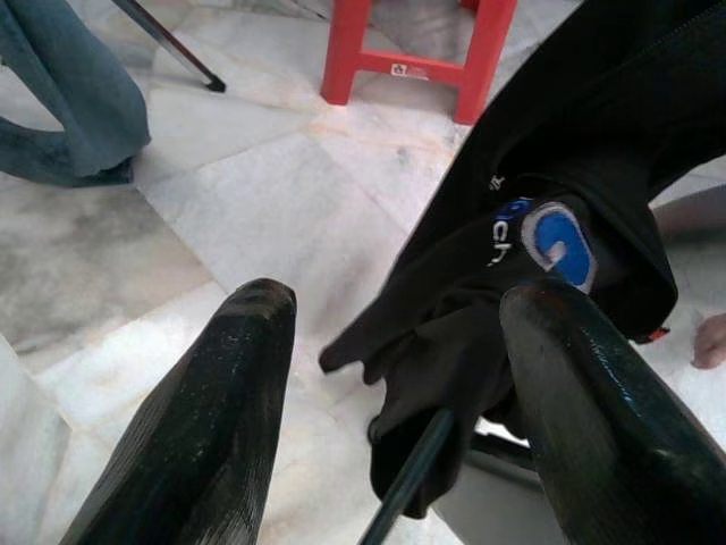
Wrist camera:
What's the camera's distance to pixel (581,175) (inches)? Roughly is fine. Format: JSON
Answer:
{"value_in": 8}
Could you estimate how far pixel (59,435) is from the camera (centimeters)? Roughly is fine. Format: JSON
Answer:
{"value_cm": 64}
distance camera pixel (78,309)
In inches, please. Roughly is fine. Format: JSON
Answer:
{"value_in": 28}
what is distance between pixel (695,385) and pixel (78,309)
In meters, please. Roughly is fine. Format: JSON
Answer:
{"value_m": 1.04}
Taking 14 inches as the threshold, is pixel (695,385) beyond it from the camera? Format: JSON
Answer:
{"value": true}
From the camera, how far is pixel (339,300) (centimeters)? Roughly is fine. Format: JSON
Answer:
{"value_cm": 76}
